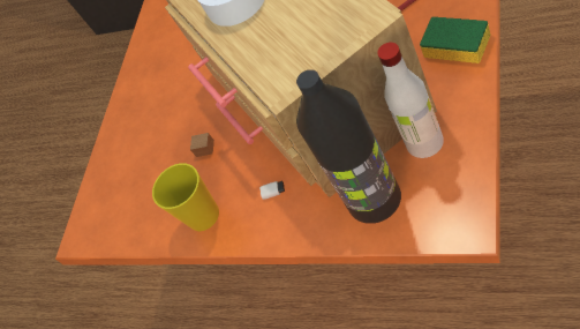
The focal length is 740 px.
the bottle @ (x=409, y=104)-to-spot at pixel (x=535, y=223) depth gap: 0.64 m
distance camera to the sponge @ (x=456, y=39): 1.23 m
camera-nearest of the spot at pixel (x=503, y=316) and the cup @ (x=179, y=191): The cup @ (x=179, y=191)
the spot at pixel (x=540, y=236) distance to camera: 1.68 m
extra depth of the spot at pixel (x=217, y=211) over the spot at pixel (x=333, y=50): 0.21 m
